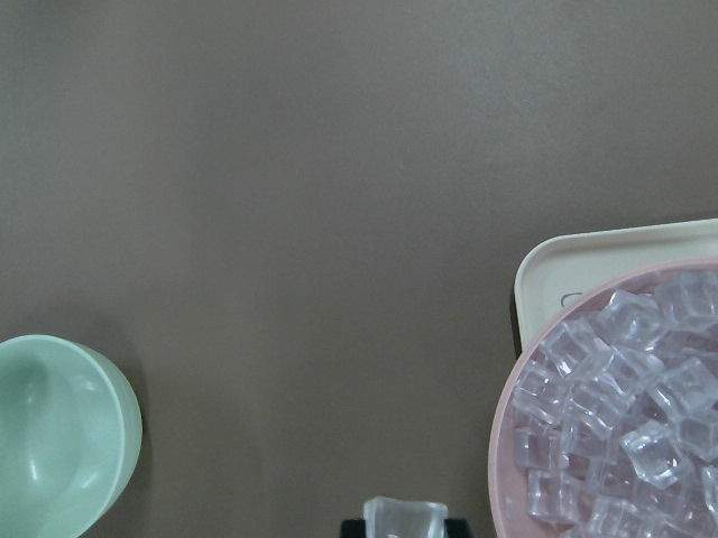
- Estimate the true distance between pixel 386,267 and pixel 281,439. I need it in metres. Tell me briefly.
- Approximately 0.139 metres.
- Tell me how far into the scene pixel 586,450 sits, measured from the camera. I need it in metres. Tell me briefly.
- Around 0.273 metres.
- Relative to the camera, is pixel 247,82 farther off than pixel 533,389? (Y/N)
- Y
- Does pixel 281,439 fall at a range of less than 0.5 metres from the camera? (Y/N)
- Y
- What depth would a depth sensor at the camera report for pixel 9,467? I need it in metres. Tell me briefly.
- About 0.363 metres.
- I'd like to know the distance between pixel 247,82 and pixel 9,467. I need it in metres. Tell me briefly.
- My estimate is 0.328 metres.
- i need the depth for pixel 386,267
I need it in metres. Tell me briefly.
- Looks like 0.360 metres.
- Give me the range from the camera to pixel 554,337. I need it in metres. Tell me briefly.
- Maybe 0.252 metres.
